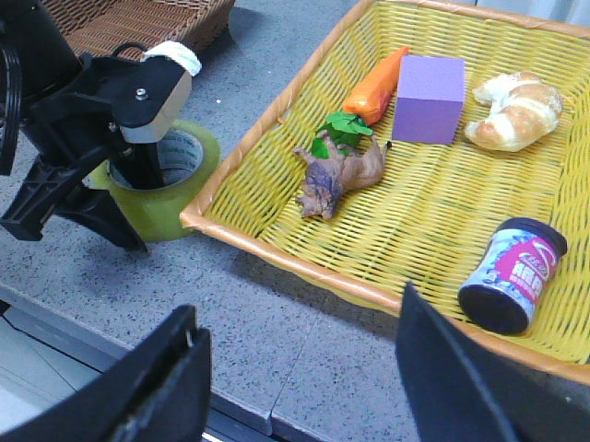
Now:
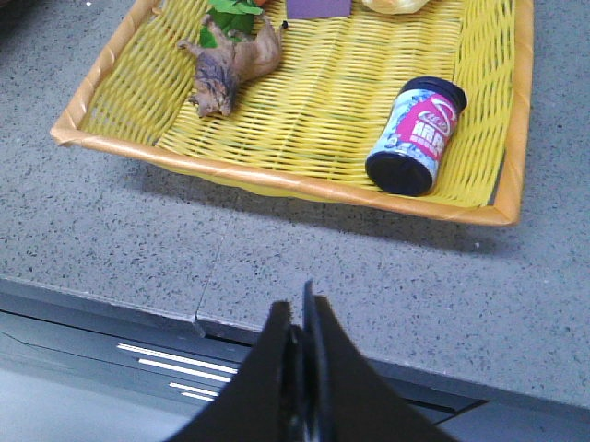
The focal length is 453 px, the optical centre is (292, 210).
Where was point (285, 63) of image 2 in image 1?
[384, 178]
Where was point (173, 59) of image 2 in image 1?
[287, 162]
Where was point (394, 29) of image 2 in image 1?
[493, 164]
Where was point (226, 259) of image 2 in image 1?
[307, 360]
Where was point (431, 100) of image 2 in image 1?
[533, 243]
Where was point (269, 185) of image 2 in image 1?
[367, 299]
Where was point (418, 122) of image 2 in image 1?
[518, 263]
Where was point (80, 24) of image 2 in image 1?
[209, 118]
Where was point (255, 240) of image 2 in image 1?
[337, 347]
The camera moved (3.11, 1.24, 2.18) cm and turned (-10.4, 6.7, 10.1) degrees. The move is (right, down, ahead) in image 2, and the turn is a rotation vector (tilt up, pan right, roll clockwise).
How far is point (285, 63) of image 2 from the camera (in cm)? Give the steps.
Match in image 1: (384, 178)
Lens distortion: small
Without the rotation = (384, 178) rotated by (10.4, -6.7, -10.1) degrees = (318, 83)
Parallax in x = 318 - 285 = 33 px
Pixels from centre = 318 - 292 = 26 px
Depth = (focal length × move right - pixels from centre × move ahead) / parallax = (453 × 3.11 - 26 × 2.18) / 33 = (1408.83 - 56.68) / 33 = 1352.15 / 33 = 41.0 cm
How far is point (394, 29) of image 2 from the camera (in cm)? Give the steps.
Match in image 1: (493, 164)
Lens distortion: small
Without the rotation = (493, 164) rotated by (10.4, -6.7, -10.1) degrees = (421, 52)
Parallax in x = 421 - 394 = 27 px
Pixels from centre = 421 - 292 = 129 px
Depth = (focal length × move right - pixels from centre × move ahead) / parallax = (453 × 3.11 - 129 × 2.18) / 27 = (1408.83 - 281.22) / 27 = 1127.61 / 27 = 41.8 cm
